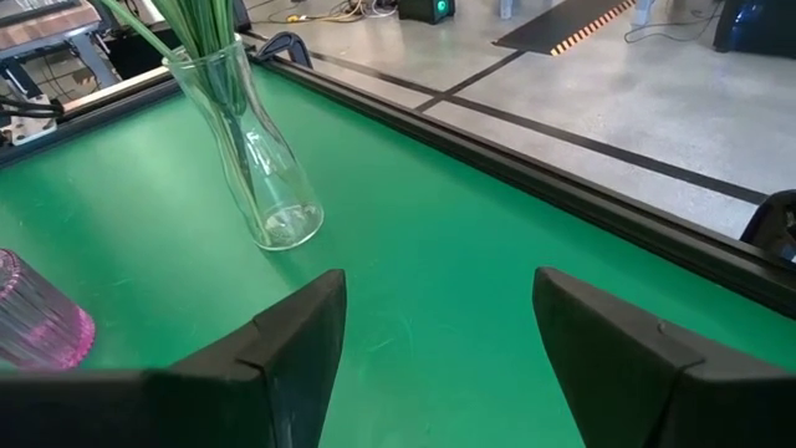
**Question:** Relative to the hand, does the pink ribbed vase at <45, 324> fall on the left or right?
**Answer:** Pretty sure it's left.

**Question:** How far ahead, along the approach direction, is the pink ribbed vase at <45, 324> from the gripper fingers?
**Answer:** That'd be 0.109 meters.

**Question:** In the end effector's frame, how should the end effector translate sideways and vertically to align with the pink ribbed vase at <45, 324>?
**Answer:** It's 0.224 meters to the left and 0.088 meters down.

